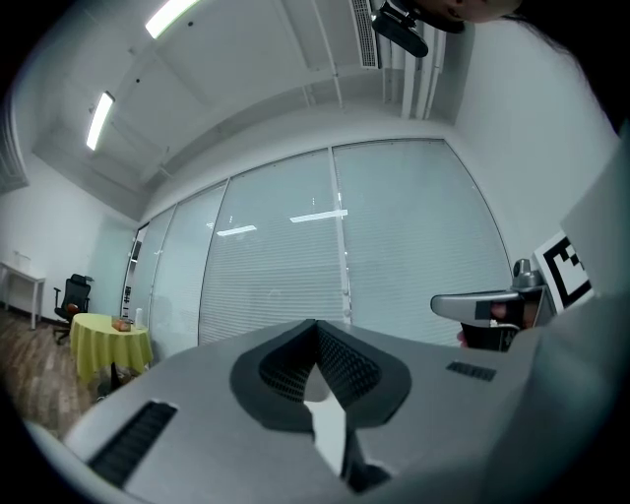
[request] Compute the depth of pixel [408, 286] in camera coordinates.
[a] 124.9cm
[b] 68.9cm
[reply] [b] 68.9cm
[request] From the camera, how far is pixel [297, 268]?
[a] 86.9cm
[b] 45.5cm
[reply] [a] 86.9cm
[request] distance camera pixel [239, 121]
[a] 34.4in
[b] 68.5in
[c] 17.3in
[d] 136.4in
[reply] [b] 68.5in
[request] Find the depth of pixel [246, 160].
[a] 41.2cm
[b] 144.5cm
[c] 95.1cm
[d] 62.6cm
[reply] [b] 144.5cm
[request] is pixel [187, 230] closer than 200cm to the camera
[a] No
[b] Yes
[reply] [b] Yes
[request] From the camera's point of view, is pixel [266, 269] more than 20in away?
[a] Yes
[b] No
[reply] [a] Yes
